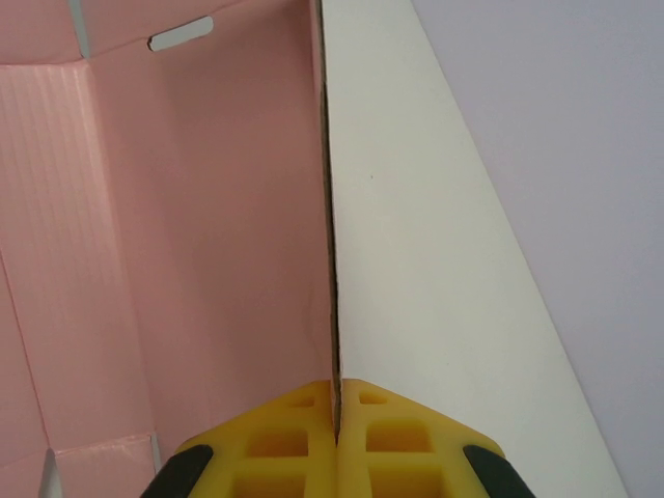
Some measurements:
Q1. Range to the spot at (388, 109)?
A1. 40.1 centimeters

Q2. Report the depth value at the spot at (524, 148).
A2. 46.8 centimeters

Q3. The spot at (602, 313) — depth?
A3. 46.4 centimeters

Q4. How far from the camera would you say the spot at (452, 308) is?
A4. 37.9 centimeters

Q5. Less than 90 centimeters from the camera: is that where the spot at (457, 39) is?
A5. yep

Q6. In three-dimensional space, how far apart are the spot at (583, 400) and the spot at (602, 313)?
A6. 11.9 centimeters

